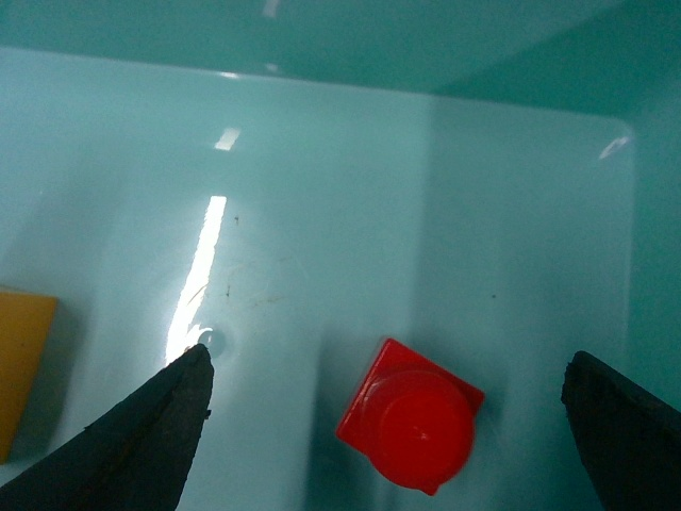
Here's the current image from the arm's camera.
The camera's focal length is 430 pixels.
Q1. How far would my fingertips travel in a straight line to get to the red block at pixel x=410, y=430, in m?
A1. I'd put it at 0.017 m.

